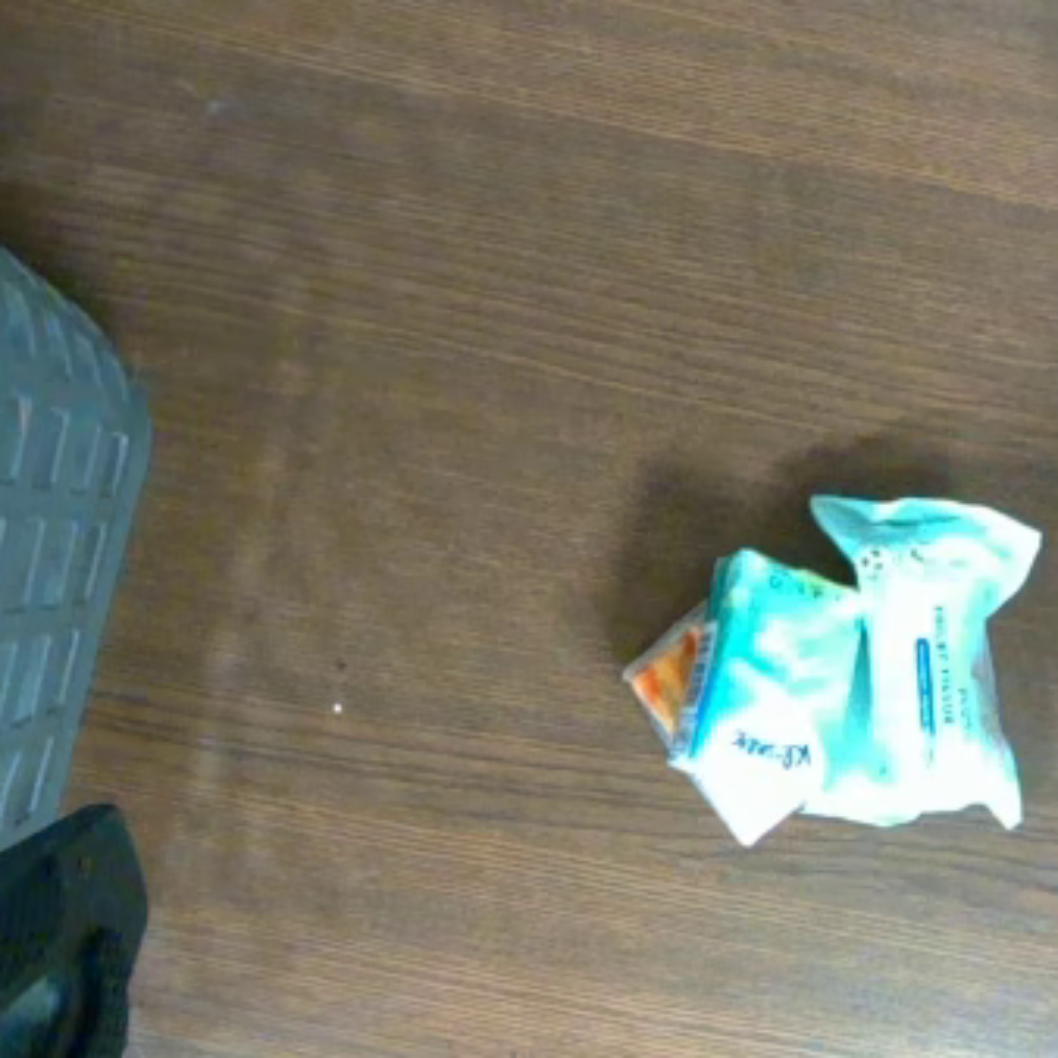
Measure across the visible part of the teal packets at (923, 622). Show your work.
Actual size ≈ 10.9 cm
Endpoints: (921, 812), (925, 499)
Apparent size = sqrt((925 - 921)^2 + (812 - 499)^2) = 313 px
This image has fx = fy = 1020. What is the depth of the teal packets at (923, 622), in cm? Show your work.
Distance = focal length * actual size / apparent size = 1020 * 10.9 / 313 = 35.5 cm
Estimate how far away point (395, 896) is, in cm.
37.8
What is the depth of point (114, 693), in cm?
38.2
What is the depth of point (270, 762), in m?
0.381
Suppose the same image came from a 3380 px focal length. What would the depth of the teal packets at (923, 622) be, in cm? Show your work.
Distance = focal length * actual size / apparent size = 3380 * 10.9 / 313 = 117.7 cm
